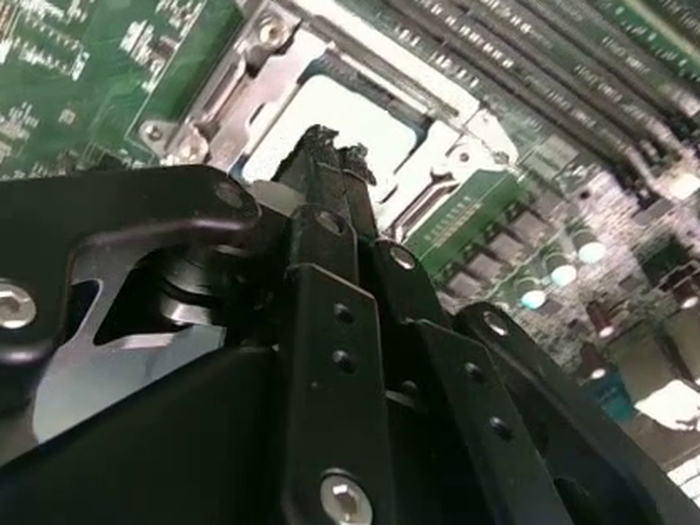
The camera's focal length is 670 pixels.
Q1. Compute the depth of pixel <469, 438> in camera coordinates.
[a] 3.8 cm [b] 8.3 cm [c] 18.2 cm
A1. [b]

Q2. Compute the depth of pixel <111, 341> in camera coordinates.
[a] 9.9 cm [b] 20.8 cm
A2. [a]

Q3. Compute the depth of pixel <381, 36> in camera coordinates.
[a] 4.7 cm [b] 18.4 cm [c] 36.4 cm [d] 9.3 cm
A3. [b]

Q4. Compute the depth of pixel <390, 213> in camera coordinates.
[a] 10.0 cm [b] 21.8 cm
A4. [b]

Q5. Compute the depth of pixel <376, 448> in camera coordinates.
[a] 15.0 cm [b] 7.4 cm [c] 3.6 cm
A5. [b]

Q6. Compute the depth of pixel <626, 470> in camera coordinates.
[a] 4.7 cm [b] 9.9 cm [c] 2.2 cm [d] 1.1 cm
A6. [b]

